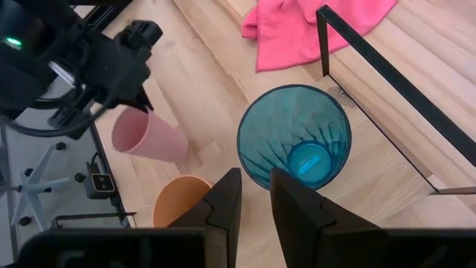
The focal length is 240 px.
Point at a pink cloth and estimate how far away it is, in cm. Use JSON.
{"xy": [280, 23], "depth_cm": 45.1}
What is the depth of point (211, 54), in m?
0.509
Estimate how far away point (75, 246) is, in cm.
3.6
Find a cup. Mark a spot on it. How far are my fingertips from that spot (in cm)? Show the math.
Where the fingertips would meet: pixel (260, 177), depth ≈ 10.9 cm
Cup: pixel (146, 138), depth ≈ 35.4 cm
Forward = object depth − fingertip depth = 35.4 − 10.9 = 24.5 cm
Right of the fingertips ≈ -14.4 cm
Down from the fingertips ≈ -1.6 cm
Straight-line distance = √(forward² + right² + down²) = √(24.5² + (-14.4)² + (-1.6)²) = 28.5 cm
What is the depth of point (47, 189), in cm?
181.3
